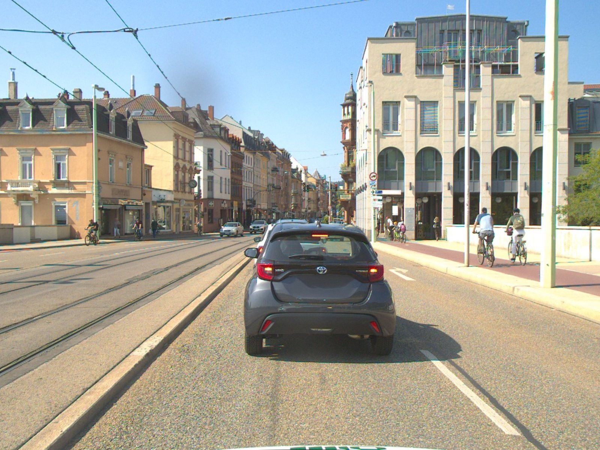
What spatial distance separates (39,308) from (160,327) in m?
3.15

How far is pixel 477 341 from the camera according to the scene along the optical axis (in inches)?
319

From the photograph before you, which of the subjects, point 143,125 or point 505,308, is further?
point 143,125

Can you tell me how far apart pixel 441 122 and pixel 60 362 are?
4227 centimetres

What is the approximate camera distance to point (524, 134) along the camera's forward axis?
45192 mm

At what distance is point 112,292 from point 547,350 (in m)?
8.60

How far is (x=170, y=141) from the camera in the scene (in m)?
67.2

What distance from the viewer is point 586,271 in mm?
15921

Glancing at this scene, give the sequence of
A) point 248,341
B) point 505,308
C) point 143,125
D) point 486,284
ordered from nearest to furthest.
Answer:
point 248,341 < point 505,308 < point 486,284 < point 143,125

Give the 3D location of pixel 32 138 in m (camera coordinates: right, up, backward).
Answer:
(-21.21, 6.55, -48.25)

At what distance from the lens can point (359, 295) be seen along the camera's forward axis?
6.70 metres

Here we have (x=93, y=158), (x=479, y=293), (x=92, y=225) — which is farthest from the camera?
(x=93, y=158)

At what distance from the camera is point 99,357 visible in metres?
6.38

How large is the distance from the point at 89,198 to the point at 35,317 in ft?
133

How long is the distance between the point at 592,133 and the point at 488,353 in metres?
43.8

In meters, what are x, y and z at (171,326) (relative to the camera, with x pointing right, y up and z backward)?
(-1.73, -1.30, -8.15)

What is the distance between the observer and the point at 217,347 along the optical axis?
7475 millimetres

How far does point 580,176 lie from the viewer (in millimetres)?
39804

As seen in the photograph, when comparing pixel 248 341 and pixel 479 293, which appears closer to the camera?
pixel 248 341

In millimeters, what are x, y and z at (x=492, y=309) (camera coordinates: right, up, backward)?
(3504, -1475, -11000)

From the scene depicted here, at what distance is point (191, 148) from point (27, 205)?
27952mm

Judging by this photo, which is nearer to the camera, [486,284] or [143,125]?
[486,284]

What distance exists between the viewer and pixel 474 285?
49.9ft
